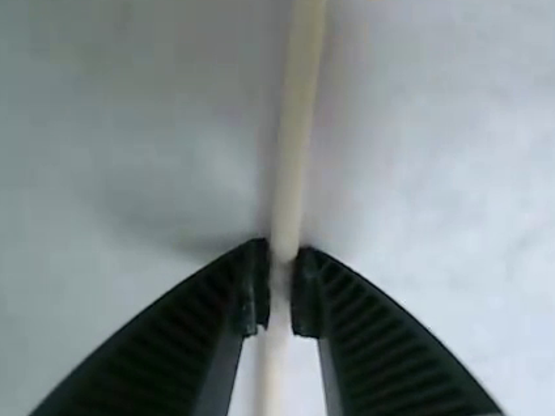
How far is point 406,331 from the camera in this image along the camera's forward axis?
105 millimetres

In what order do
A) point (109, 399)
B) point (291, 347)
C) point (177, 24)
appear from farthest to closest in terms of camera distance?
point (291, 347) → point (177, 24) → point (109, 399)

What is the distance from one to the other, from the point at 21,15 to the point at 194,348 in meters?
0.07

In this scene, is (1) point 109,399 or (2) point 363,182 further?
(2) point 363,182

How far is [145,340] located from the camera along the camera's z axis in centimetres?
10.4

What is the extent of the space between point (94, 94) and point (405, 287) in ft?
0.28

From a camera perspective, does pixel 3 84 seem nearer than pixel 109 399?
No

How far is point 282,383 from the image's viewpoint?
163 millimetres

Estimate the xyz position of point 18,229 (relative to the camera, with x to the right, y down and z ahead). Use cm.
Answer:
(-6.1, 0.5, 14.3)

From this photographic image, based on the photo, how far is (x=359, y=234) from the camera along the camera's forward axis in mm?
142

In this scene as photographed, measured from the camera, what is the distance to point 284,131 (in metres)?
0.13

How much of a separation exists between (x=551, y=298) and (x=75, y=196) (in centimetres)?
11.9

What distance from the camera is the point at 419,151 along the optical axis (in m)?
0.13

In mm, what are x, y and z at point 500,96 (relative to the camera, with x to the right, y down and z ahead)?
(48, -24, 123)

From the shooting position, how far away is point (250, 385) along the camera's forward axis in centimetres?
16.3

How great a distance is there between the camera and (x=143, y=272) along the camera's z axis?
14.8cm

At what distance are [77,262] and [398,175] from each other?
0.08 meters
